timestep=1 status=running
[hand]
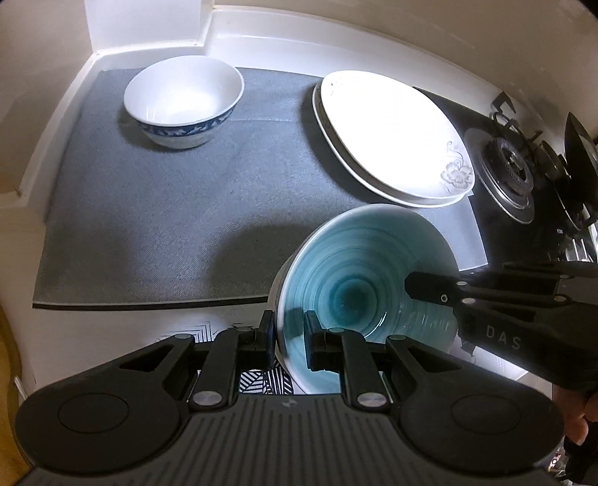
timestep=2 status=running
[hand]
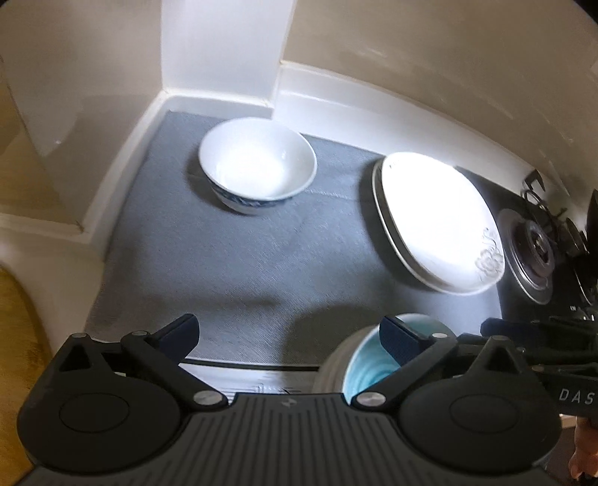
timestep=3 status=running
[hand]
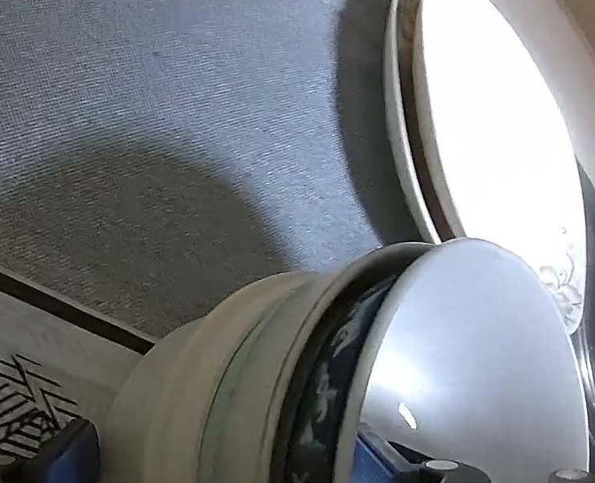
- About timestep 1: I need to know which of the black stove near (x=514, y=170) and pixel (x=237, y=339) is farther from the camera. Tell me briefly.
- The black stove near (x=514, y=170).
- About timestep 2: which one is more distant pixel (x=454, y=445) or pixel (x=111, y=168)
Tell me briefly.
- I'd go with pixel (x=111, y=168).
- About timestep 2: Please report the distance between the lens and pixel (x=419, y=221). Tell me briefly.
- Depth: 13.2 inches.
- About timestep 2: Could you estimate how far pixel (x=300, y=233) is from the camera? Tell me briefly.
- It's about 11.6 inches away.
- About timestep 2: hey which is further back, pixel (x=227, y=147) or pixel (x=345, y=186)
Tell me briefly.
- I think pixel (x=345, y=186).
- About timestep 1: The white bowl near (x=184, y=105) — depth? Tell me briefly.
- Maybe 10.2 inches.
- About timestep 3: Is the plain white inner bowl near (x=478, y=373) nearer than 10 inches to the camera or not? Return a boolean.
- True
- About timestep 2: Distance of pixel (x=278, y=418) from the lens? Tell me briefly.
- Its depth is about 2.1 inches.
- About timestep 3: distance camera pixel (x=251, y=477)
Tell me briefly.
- It's about 4.1 inches away.
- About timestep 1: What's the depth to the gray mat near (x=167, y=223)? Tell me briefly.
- The gray mat near (x=167, y=223) sits about 8.7 inches away.
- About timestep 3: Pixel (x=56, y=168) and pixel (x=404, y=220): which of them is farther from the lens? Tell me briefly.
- Pixel (x=404, y=220) is more distant.
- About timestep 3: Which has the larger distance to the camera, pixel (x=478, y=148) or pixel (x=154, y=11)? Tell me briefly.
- I think pixel (x=478, y=148).
